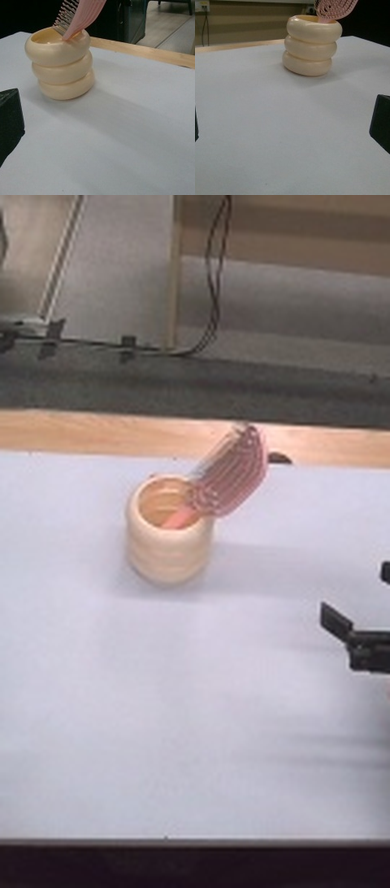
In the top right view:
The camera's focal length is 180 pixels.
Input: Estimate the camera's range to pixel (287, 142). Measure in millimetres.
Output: 204 millimetres from the camera.
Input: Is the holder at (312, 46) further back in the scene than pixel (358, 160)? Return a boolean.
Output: True
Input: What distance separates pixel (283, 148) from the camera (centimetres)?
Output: Roughly 19.7 centimetres from the viewpoint.
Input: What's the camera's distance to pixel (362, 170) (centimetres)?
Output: 19.2 centimetres or so.
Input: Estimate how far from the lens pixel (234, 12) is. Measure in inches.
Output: Roughly 56.8 inches from the viewpoint.
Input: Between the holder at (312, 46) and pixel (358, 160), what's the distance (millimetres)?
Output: Close to 204 millimetres.
